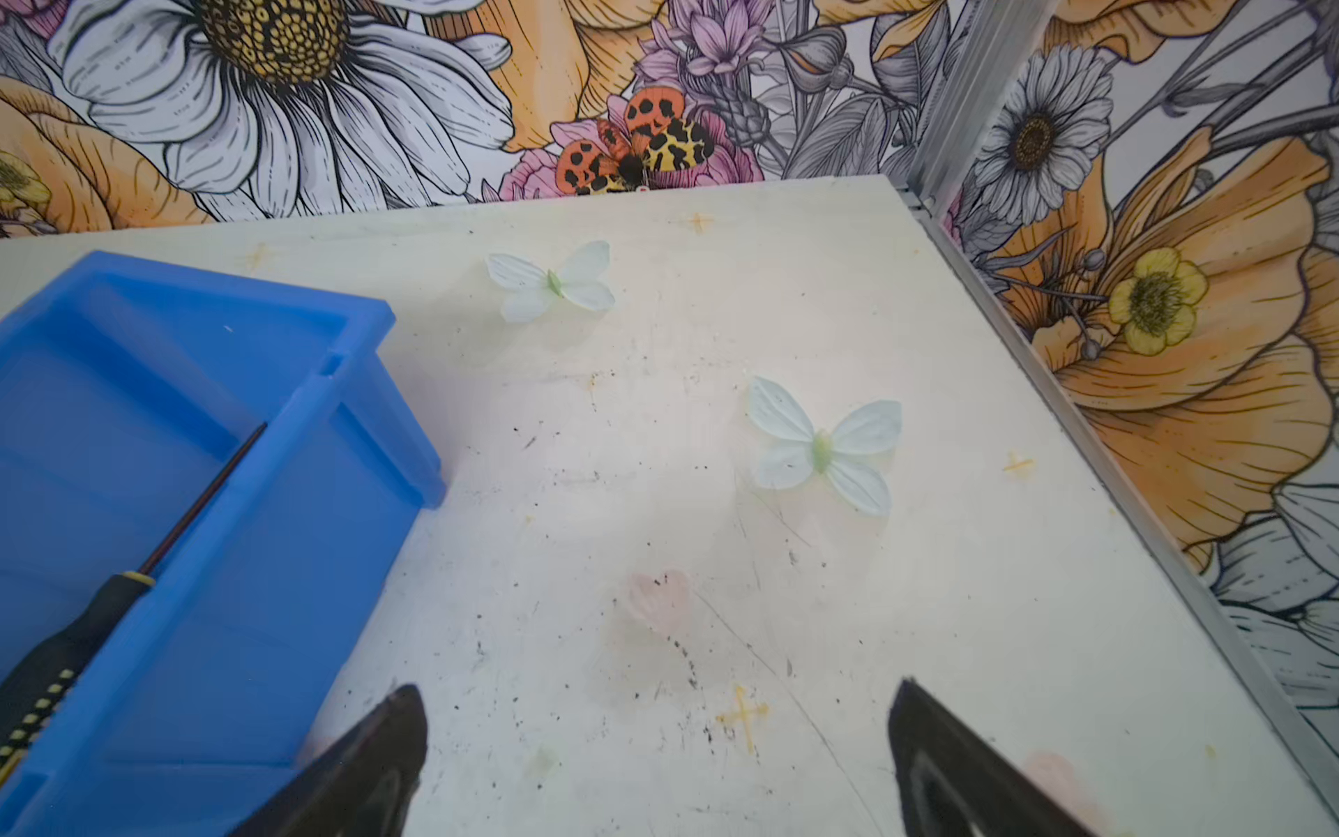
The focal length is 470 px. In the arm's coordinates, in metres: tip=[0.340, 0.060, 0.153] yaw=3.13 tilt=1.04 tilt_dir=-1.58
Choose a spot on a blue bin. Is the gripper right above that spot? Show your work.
Blue bin: at (150, 358)
Where the gripper would land: (661, 732)
Error right in the picture ≈ -0.267 m
Error up in the picture ≈ 0.152 m
Picture right, in the arm's axes = (cos(yaw), sin(yaw)) = (cos(3.13), sin(3.13)) = (-1.000, 0.012)
Picture up, in the arm's axes = (-sin(yaw), cos(yaw)) = (-0.012, -1.000)
Move = error right × picture right + error up × picture up = -0.267 × (-1.000, 0.012) + 0.152 × (-0.012, -1.000) = (0.265, -0.155) m
Target = tip + move = (0.340, 0.060) + (0.265, -0.155) = (0.605, -0.095) m
Distance to move = √(0.265² + (-0.155)²) = 0.307 m
Lined up (within 0.02 m)? 0.307 ≥ 0.02, so no
